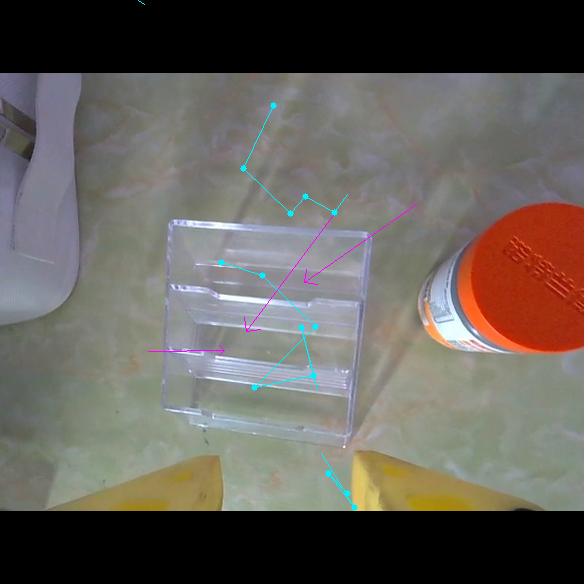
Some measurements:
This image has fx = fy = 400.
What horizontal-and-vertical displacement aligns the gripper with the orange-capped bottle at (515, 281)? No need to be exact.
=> Right by 78mm / up by 27mm
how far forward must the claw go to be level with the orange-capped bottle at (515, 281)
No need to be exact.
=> Roughly 57mm
